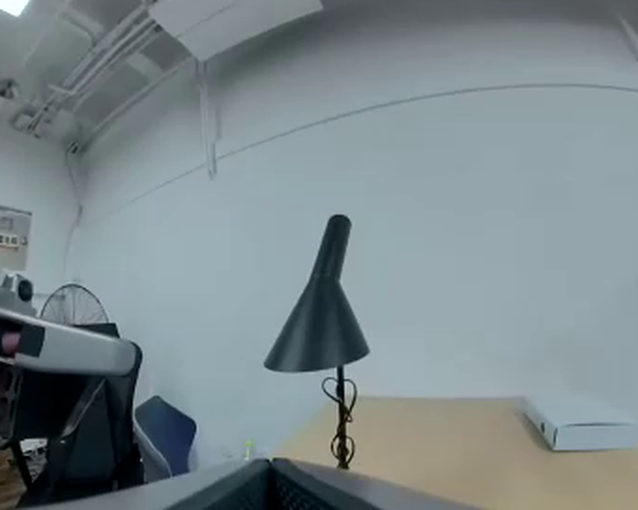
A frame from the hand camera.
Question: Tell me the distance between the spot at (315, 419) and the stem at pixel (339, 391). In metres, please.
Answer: Around 0.52 m, point to point.

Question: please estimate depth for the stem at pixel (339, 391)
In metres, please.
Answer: Approximately 0.44 m.

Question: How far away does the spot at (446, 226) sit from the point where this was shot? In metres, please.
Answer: Somewhere near 1.20 m.

